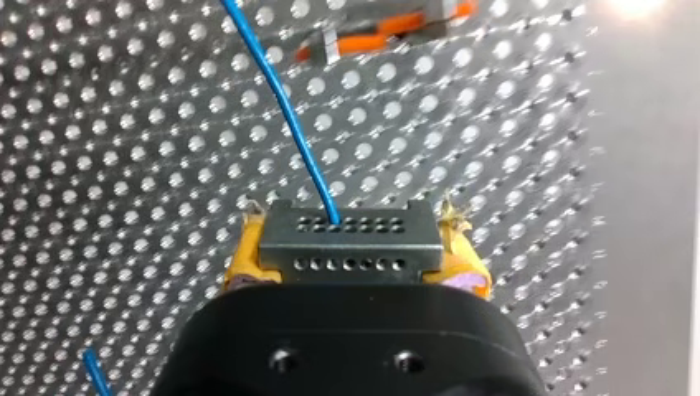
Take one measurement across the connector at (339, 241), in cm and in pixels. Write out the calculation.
Actual size ≈ 4.2 cm
Edges: (261, 241), (439, 241)
Apparent size = 439 - 261 = 178 px
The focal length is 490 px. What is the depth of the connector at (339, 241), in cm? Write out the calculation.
Distance = focal length × actual size / apparent size = 490 × 4.2 / 178 = 11.6 cm
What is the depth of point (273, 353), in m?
0.07
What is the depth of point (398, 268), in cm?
11.8
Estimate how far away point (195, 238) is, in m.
0.33
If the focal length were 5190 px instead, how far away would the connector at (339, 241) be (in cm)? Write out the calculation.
Distance = focal length × actual size / apparent size = 5190 × 4.2 / 178 = 122.5 cm
